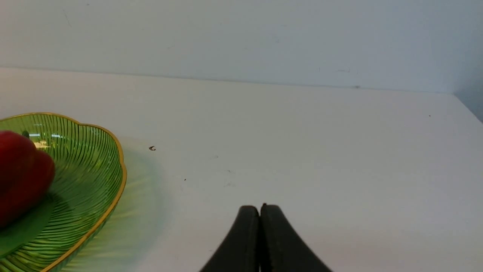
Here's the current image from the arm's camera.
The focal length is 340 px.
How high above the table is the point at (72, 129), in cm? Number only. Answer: 3.1
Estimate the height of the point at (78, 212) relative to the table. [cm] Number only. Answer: 0.0
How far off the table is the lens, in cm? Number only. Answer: 23.9
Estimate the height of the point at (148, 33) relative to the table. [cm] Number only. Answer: 7.2
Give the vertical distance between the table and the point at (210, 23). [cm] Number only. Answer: 9.2
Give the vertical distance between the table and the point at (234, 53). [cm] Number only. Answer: 4.7
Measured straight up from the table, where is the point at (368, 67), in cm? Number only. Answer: 3.8
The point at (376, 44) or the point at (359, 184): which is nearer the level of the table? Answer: point at (359, 184)
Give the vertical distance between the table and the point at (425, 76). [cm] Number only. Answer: 2.8
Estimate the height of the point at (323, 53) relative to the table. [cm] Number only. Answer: 5.5
